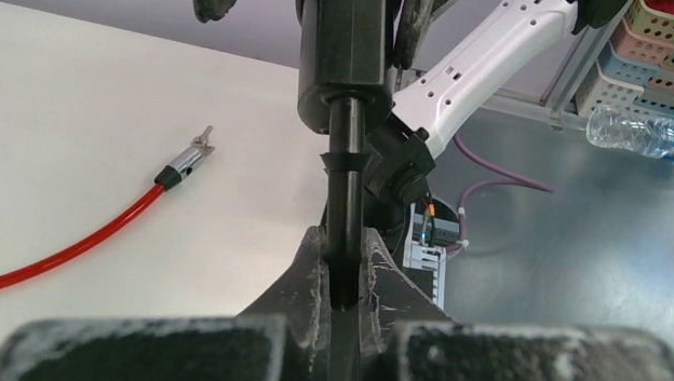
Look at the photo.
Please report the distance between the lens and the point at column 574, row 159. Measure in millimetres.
About 662 millimetres.
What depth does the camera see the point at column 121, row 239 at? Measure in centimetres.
Around 49.6 centimetres.
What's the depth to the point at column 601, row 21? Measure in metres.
Its depth is about 0.424 metres.
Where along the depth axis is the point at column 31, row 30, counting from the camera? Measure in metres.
That's 0.701 metres.
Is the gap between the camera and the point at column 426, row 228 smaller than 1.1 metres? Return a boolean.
True
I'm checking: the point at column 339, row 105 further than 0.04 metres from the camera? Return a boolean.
True
